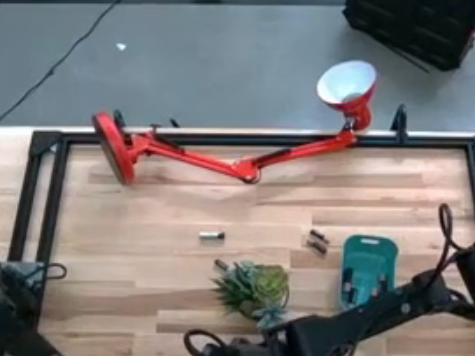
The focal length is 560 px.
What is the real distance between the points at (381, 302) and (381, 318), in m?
0.020
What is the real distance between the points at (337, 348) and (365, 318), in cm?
5.4
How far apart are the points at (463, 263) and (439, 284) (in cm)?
6.4
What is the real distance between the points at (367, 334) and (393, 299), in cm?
5.7
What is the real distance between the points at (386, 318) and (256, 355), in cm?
17.8
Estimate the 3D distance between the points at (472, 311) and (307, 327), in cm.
21.0
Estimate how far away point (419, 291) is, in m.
0.692
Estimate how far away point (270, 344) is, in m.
0.768
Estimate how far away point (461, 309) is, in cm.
69.2
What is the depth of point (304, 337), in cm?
75.2
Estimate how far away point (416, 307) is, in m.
0.690
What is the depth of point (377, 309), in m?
0.716
